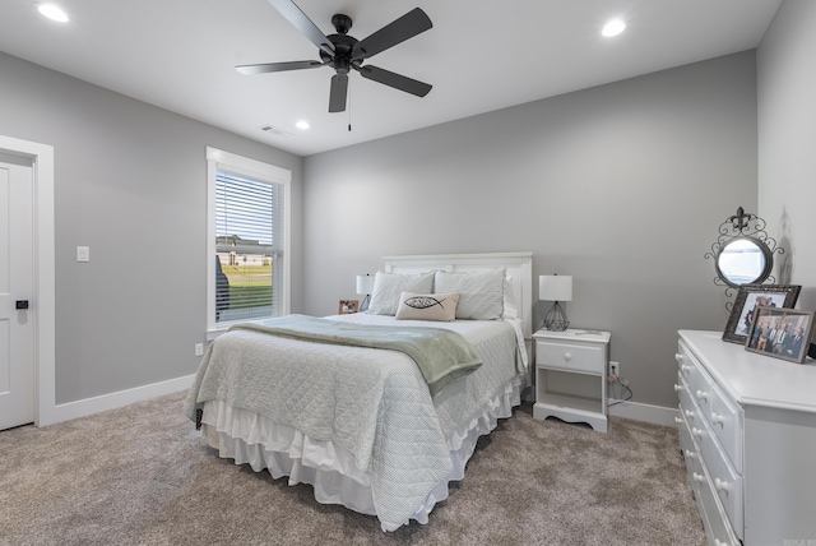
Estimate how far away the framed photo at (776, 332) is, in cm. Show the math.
Edge pixels: (750, 324), (810, 339)
True size ≈ 25.3 cm
Apparent size = √((810 - 750)² + (339 - 324)²) = 62 px
Focal length ≈ 350 px
Depth = focal length · true size / apparent size = 350 · 25.3 / 62 = 142.8 cm
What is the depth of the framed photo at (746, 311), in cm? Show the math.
Edge pixels: (722, 339), (801, 287)
True size ≈ 46.9 cm
Apparent size = √((801 - 722)² + (339 - 287)²) = 95 px
Depth = focal length · true size / apparent size = 350 · 46.9 / 95 = 172.8 cm
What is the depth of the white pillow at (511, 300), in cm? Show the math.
Edge pixels: (507, 275), (512, 319)
True size ≈ 37.3 cm
Apparent size = √((512 - 507)² + (319 - 275)²) = 44 px
Depth = focal length · true size / apparent size = 350 · 37.3 / 44 = 296.7 cm
